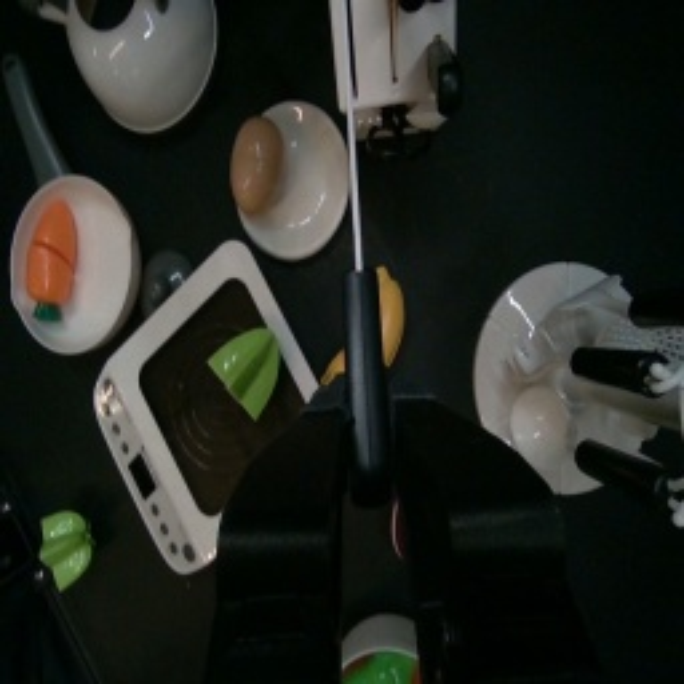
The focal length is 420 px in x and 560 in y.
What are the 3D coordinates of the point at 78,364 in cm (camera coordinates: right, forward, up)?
(-24.8, 38.9, -1.7)

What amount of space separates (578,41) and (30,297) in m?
0.495

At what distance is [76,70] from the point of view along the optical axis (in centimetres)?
39.1

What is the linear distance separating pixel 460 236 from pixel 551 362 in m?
0.112

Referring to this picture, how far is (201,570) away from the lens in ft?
1.223

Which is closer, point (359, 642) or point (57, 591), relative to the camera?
point (359, 642)

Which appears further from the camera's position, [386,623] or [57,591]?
[57,591]

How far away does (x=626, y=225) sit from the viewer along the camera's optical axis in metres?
0.331

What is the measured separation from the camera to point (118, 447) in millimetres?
360

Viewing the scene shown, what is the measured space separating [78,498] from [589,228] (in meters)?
0.483

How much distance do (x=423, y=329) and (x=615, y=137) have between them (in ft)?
0.627

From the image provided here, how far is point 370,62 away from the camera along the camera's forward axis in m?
0.250

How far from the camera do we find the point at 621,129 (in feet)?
1.090

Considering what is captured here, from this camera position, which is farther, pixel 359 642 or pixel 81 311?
pixel 81 311

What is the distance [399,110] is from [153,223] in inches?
9.46

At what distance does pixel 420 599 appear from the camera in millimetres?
104

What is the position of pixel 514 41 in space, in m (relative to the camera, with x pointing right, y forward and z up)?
(0.141, 0.343, 0.185)

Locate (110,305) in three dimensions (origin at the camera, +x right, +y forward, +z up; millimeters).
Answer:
(-210, 375, 23)

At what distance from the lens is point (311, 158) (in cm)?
35.3

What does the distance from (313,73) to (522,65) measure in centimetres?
17.4

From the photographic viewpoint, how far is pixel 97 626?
1.267ft
